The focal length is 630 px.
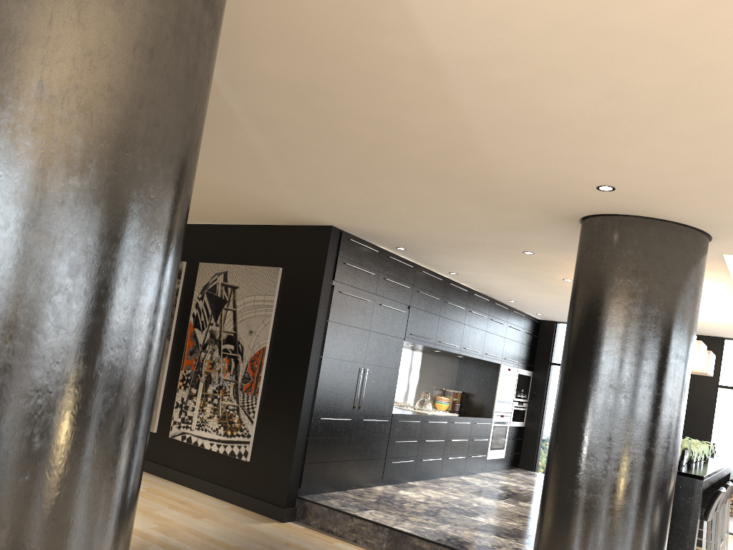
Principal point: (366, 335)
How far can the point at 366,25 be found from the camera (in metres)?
2.29

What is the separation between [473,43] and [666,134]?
108 cm

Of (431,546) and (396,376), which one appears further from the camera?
(396,376)

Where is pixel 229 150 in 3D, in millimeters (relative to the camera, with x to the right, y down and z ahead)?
(-878, -1188, 4048)

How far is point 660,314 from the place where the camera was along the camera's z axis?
13.2 feet

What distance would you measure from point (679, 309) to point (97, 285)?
3.88 meters

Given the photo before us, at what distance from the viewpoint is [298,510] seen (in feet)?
19.0

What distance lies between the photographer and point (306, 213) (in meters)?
5.49

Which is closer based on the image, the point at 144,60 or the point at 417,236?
the point at 144,60

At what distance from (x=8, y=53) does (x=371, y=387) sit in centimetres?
576

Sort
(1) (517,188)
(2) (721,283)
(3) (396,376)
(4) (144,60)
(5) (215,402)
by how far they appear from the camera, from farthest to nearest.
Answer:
(3) (396,376), (5) (215,402), (2) (721,283), (1) (517,188), (4) (144,60)

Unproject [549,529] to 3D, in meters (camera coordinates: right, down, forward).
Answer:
(1.18, 1.25, 4.08)

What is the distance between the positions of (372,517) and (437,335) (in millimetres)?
2809

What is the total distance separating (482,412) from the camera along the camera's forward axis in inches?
374

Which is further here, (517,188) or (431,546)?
(431,546)

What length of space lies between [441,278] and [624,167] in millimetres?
4379

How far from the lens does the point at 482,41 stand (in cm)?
228

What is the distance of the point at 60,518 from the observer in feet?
3.43

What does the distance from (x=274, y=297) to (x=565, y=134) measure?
3.63 m

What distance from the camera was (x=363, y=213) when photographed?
515 cm

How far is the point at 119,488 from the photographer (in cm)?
116

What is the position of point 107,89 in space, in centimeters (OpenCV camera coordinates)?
(-43, -41, 104)

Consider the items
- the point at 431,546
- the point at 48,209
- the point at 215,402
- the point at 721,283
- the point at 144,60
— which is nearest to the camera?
the point at 48,209
